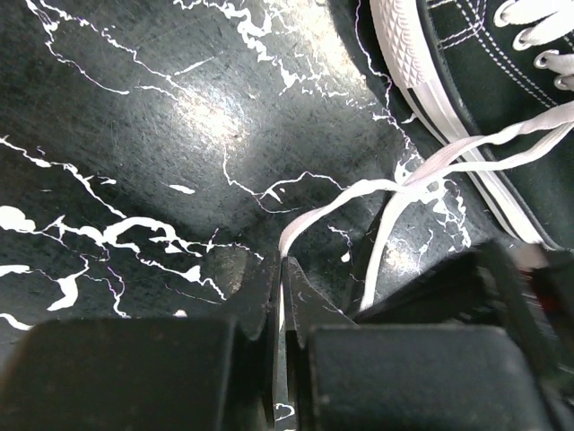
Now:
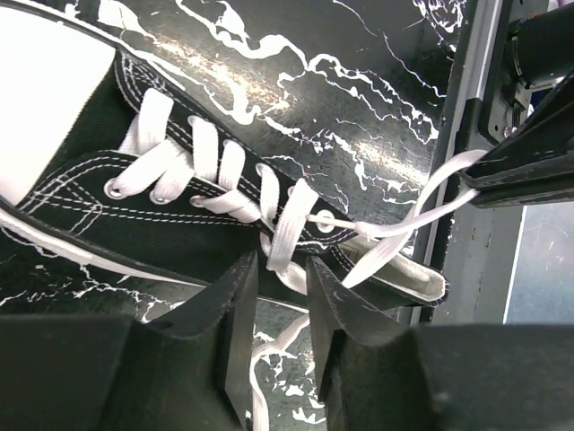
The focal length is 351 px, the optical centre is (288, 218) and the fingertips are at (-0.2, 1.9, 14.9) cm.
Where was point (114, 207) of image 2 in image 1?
[487, 33]
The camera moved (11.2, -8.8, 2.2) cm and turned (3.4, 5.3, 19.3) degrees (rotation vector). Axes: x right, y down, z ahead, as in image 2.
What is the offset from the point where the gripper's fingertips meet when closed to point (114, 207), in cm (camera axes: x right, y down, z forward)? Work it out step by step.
Match in image 1: (487, 33)
Lens distortion: small
Without the rotation = (487, 33) rotated by (-3.4, -5.3, -19.3) degrees = (378, 19)
Shift in x = 378 − 114 = 264 px
Pixels from centre = 378 − 288 = 90 px
Depth = (focal length × move right − pixels from centre × move ahead) / shift = (351 × 11.2 − 90 × 2.2) / 264 = (3931.2 − 198) / 264 = 3733.2 / 264 = 14.1 cm
Right of the camera = (x − centre x) × depth / focal length = (114 − 288) × 14.1 / 351 = -7.0 cm
Down from the camera = (y − centre y) × depth / focal length = (207 − 218) × 14.1 / 351 = -0.4 cm
Offset = (right, down, depth) − fingertips = (-7.0, -0.4, 14.1) − (-0.2, 1.9, 14.9) = (-6.8, -2.3, -0.8) cm
Between the fingers? no
